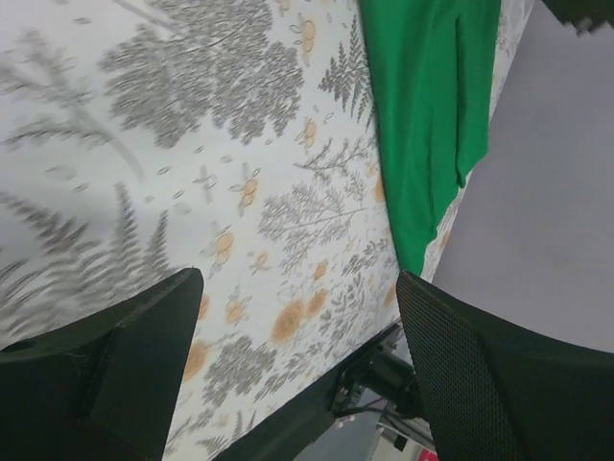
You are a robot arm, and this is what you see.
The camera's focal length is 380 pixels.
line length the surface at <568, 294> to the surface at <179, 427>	675 mm
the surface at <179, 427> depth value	254 mm
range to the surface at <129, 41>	140 mm
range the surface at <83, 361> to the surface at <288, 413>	369 mm
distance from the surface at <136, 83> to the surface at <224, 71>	46 mm
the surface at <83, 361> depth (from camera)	71 mm
